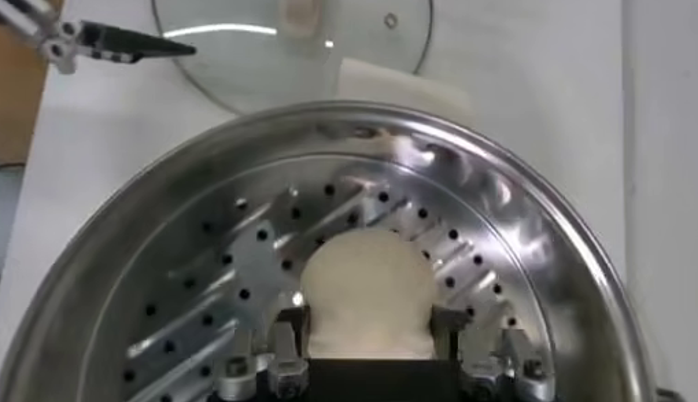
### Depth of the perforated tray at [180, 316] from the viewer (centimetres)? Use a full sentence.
Along the camera's viewing axis, the perforated tray at [180, 316] is 26.9 cm out.

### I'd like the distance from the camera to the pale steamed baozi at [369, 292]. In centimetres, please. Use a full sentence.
From the viewpoint of this photo, the pale steamed baozi at [369, 292] is 23.0 cm away.

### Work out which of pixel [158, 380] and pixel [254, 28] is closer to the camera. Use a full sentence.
Between pixel [254, 28] and pixel [158, 380], the nearer to the camera turns out to be pixel [158, 380].

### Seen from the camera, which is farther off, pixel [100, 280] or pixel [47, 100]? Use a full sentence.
Of pixel [100, 280] and pixel [47, 100], the one farther from the camera is pixel [47, 100].

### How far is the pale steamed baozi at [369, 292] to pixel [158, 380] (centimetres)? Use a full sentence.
A string stretched from the pale steamed baozi at [369, 292] to pixel [158, 380] would measure 12.8 cm.

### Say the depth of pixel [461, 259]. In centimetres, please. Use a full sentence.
Pixel [461, 259] sits 27.6 cm from the camera.

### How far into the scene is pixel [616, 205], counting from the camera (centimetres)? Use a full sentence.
The distance between the lens and pixel [616, 205] is 48.5 cm.

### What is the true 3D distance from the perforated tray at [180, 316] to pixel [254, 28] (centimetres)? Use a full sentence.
The straight-line distance between the perforated tray at [180, 316] and pixel [254, 28] is 29.8 cm.

